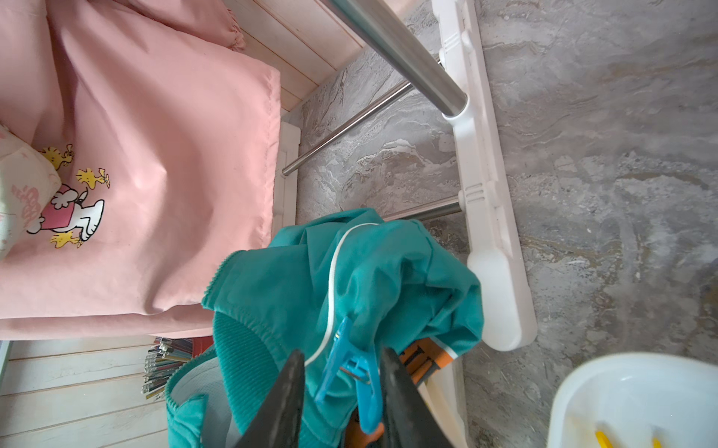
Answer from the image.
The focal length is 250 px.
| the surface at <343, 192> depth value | 0.42 m |
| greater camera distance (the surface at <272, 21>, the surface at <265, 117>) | the surface at <272, 21> |
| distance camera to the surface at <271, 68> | 0.34 m |
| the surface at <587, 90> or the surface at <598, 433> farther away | the surface at <587, 90> |
